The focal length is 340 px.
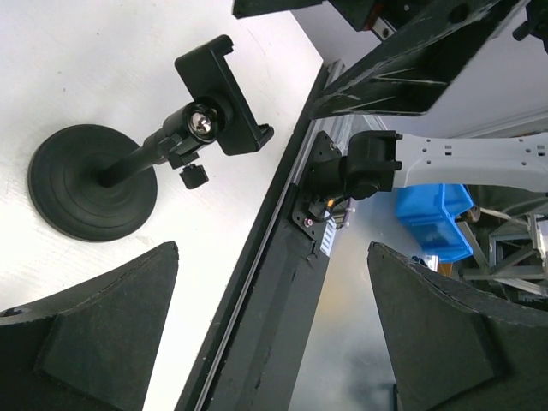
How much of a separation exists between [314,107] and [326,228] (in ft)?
1.325

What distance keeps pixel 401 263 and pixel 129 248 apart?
0.288 metres

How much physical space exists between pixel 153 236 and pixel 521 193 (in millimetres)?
1900

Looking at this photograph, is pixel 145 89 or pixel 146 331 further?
pixel 145 89

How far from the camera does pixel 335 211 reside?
594 mm

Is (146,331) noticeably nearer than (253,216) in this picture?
Yes

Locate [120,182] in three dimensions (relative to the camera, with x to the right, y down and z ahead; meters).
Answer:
(-0.142, -0.025, 0.304)

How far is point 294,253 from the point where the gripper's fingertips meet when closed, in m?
0.356

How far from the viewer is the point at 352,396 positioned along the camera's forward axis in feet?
1.830

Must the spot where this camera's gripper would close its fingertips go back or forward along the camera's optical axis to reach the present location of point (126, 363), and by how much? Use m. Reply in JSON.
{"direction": "back", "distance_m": 0.050}

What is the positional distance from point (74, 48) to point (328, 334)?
498mm

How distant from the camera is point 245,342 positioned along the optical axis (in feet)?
1.349

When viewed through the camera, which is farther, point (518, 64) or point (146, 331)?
point (518, 64)

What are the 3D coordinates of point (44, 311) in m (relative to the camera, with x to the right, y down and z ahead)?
(-0.052, 0.023, 0.075)

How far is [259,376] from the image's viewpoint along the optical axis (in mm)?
418

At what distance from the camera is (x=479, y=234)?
4.164 m

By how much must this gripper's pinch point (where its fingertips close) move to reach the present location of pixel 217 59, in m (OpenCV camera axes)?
(-0.034, -0.107, 0.050)

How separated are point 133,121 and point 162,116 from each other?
37mm

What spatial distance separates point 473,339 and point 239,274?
373 millimetres

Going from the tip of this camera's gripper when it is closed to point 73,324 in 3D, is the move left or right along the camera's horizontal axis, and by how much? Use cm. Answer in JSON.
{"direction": "left", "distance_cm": 4.3}

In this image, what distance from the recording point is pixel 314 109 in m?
0.182

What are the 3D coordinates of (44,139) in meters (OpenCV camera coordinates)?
(-0.203, -0.063, 0.291)

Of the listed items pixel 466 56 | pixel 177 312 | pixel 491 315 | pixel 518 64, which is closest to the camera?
pixel 491 315

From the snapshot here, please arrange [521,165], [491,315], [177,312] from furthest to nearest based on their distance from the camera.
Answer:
[521,165] → [177,312] → [491,315]

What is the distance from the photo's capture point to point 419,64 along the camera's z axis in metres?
0.186

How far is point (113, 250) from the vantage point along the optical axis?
1.046 feet

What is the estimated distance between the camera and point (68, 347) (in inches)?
2.82
